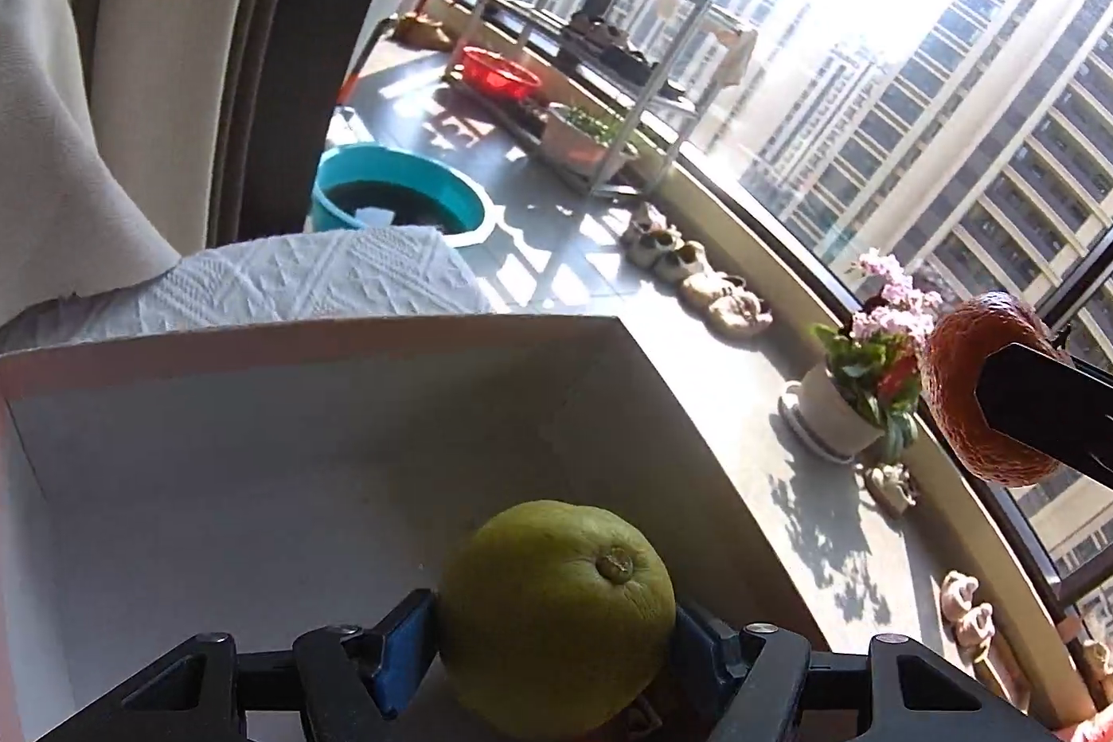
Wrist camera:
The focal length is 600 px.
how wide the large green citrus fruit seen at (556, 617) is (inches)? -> 2.1 in or so.
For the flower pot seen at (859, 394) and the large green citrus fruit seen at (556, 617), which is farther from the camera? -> The flower pot is deeper.
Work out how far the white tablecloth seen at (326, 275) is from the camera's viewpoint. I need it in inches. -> Somewhere near 9.9 in.
